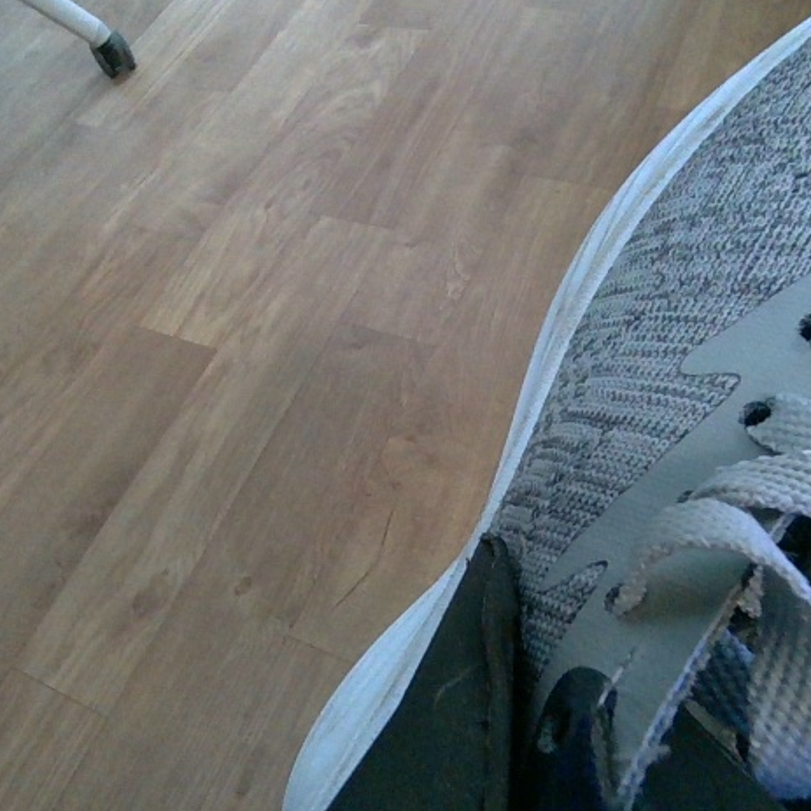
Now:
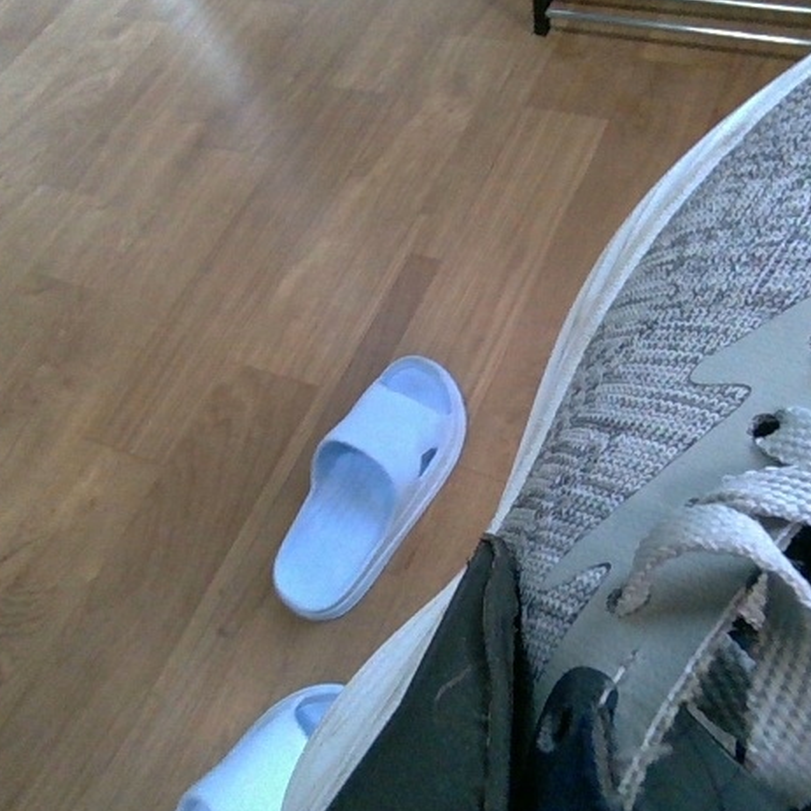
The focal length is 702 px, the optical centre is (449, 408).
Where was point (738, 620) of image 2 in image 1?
on the gripper
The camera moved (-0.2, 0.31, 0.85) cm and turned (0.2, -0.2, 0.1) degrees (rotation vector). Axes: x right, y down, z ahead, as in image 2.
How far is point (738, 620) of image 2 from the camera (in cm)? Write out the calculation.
Same point in image 1: it moves with the camera, so can't triangulate
Estimated depth ≈ 7.0 cm
